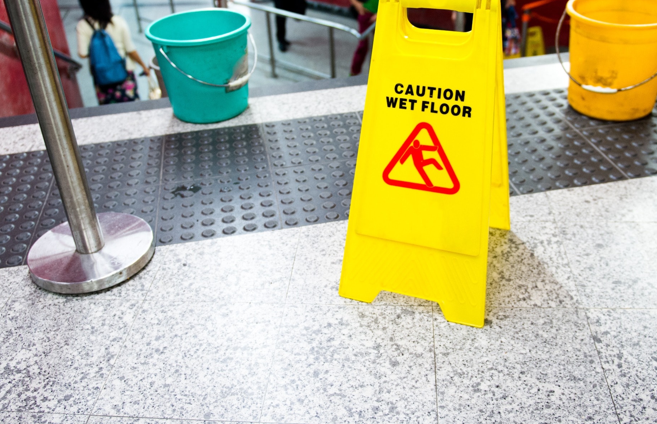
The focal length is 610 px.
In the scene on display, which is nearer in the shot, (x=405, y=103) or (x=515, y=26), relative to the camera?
(x=405, y=103)

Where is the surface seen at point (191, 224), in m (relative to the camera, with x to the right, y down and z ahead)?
(-0.60, 0.06, 2.69)

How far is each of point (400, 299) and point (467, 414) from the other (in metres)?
0.56

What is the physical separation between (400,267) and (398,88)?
2.02ft

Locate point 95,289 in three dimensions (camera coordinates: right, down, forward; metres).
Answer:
(-0.89, 0.30, 2.32)

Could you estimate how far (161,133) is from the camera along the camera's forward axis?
3511 mm

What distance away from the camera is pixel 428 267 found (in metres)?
2.10

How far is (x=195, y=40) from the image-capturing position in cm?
326

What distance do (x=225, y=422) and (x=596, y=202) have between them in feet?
6.08

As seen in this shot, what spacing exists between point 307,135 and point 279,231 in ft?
3.02

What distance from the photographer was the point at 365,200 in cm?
211

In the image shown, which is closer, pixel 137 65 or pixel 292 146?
pixel 292 146

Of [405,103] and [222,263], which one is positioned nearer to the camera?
[405,103]

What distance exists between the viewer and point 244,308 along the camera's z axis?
86.4 inches

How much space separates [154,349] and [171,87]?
190 centimetres

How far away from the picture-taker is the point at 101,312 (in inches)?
87.7

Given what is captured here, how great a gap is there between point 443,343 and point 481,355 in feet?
0.43

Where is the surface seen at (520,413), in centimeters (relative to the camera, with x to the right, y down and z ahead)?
(56, 59, 174)

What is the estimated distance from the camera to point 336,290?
7.39 feet

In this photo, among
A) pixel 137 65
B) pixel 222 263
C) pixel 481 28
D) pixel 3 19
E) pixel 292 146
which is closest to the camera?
pixel 481 28

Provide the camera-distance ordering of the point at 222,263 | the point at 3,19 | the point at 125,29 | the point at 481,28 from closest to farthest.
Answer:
the point at 481,28 < the point at 222,263 < the point at 125,29 < the point at 3,19

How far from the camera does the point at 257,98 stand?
12.7ft

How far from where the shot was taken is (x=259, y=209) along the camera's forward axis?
2.76 m
